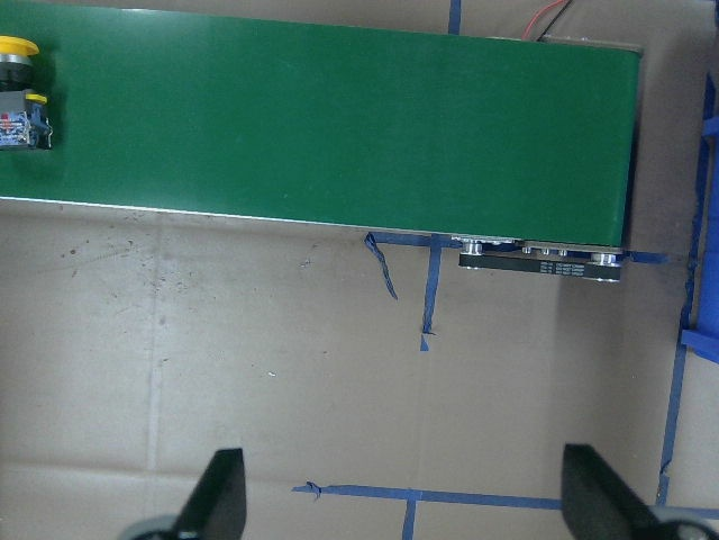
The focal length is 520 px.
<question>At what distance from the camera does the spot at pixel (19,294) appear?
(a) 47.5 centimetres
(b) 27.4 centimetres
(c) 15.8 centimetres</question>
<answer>(a)</answer>
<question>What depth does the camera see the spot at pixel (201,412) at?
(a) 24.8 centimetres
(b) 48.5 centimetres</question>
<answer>(b)</answer>
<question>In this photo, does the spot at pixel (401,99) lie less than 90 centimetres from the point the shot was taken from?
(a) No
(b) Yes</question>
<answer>(b)</answer>
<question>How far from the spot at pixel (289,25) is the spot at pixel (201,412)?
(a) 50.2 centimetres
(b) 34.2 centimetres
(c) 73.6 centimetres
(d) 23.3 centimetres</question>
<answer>(b)</answer>
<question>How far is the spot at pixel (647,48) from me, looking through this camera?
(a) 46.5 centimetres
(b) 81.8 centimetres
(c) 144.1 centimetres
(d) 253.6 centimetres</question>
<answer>(a)</answer>
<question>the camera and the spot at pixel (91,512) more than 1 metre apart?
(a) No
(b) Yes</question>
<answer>(a)</answer>
